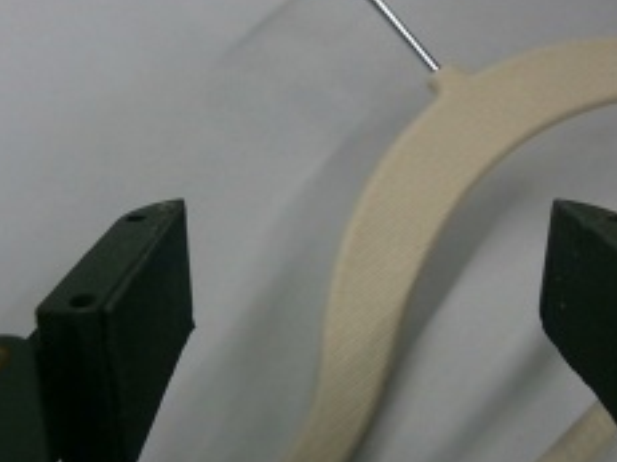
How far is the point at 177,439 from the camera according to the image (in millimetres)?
124

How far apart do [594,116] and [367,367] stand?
0.103 metres

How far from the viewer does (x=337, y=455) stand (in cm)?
12.2

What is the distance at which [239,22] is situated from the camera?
175 millimetres

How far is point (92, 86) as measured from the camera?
16.2 cm

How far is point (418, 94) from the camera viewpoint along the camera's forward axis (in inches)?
6.55

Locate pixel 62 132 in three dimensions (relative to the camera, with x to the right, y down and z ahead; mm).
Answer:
(-66, -27, 155)

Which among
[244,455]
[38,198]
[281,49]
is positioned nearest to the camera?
[244,455]

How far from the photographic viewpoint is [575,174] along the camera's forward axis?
157 mm

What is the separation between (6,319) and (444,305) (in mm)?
100

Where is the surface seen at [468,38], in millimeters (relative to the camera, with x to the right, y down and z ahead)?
(50, -60, 177)

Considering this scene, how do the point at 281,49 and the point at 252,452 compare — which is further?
the point at 281,49

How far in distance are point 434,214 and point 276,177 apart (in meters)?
0.045

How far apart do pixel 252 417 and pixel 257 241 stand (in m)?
0.041

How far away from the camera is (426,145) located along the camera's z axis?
0.413 ft

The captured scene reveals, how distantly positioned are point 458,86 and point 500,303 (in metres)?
0.053

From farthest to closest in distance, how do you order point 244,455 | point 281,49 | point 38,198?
point 281,49 > point 38,198 > point 244,455

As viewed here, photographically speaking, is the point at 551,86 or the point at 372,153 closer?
the point at 551,86

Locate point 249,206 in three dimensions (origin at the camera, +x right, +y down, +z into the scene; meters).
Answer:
(-0.015, -0.006, 0.147)

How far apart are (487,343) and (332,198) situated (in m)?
0.051

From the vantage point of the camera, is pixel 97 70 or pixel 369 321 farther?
pixel 97 70

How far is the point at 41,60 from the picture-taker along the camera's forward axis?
0.165 meters

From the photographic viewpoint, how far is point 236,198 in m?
0.148
